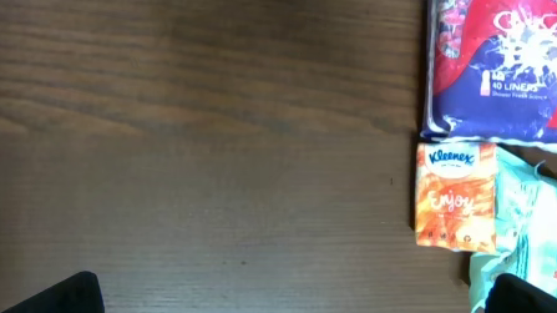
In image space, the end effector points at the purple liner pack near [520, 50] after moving up.
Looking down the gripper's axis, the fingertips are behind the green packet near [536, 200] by 6.8 inches.
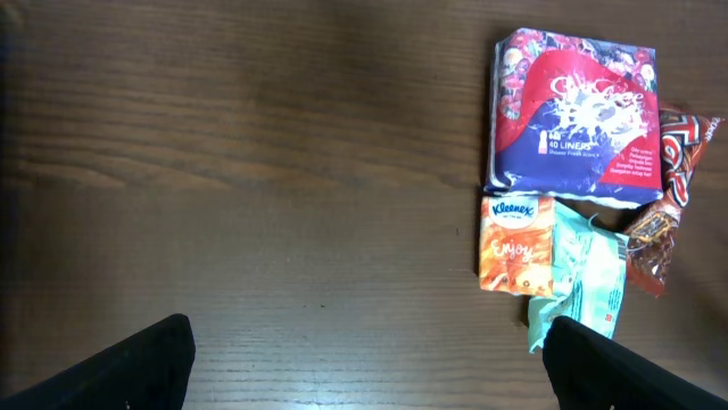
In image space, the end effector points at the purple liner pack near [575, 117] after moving up.
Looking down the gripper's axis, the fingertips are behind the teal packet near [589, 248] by 6.8 inches.
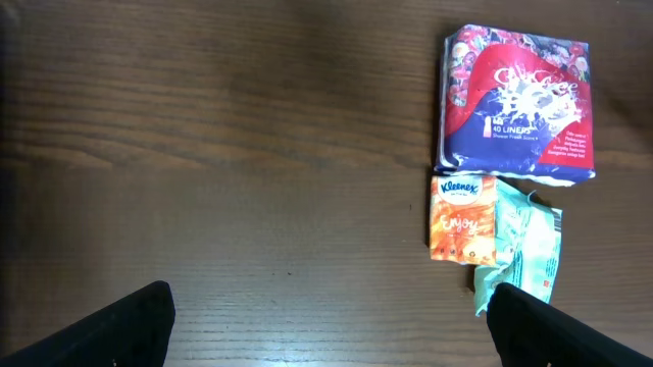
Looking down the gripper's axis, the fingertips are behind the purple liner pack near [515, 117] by 7.5 inches.
